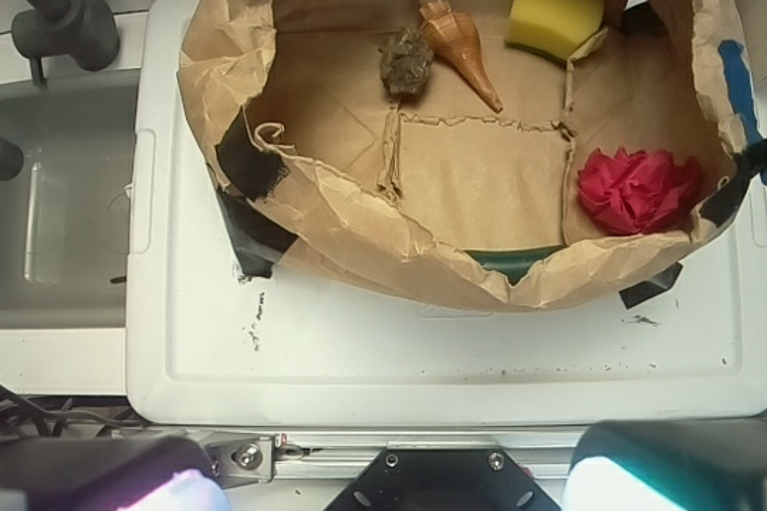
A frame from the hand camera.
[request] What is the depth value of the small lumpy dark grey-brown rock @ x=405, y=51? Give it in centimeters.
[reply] Roughly 26.8 centimeters.
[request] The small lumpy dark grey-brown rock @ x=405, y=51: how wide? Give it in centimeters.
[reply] The small lumpy dark grey-brown rock @ x=405, y=51: about 3.0 centimeters.
